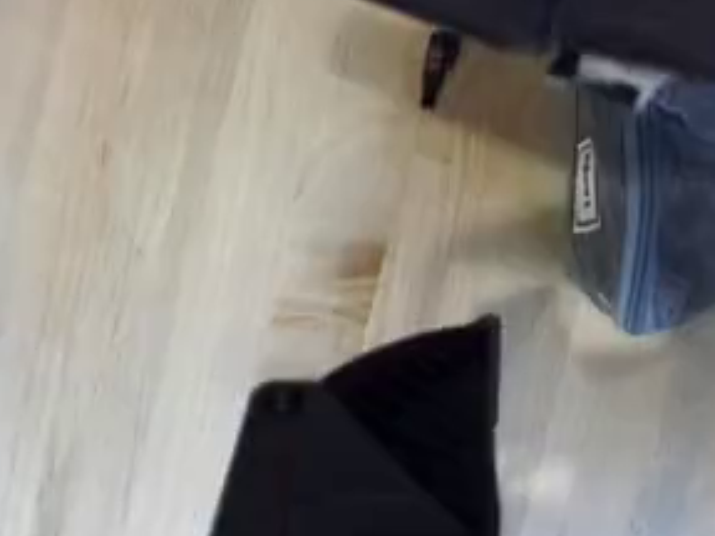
Please determine how far apart the point at (239, 353) and the point at (676, 279) are. (in cm) Roughly is fine. 21
Please estimate how far the point at (31, 361) lies from the point at (562, 425). (in cm) Roughly is fine. 26
Check which of the point at (562, 425) and the point at (676, 279) is farther from the camera. point at (562, 425)
i need the depth for the point at (65, 504)
(in cm) Roughly is fine. 46
What is the distance between the point at (520, 264) and the point at (65, 504), measured point to point? (in cm) Roughly is fine. 25
Along the camera's depth axis, how much farther is the point at (239, 353) than the point at (649, 467)? (in cm) Roughly is fine. 6
Out of the point at (31, 361) and the point at (520, 264), which one is the farther away? point at (31, 361)
